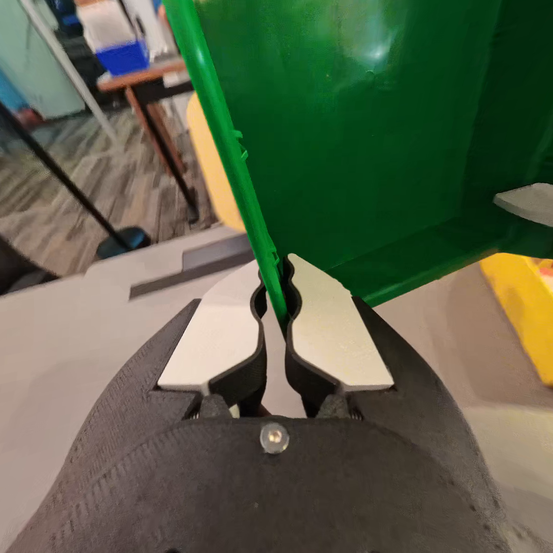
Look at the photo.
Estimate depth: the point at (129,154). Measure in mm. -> 3221 mm
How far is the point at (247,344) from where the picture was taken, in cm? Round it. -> 7 cm
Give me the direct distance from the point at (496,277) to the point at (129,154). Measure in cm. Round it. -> 409 cm
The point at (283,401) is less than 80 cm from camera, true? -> yes
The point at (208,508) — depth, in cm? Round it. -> 4 cm
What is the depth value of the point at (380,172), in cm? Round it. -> 17 cm
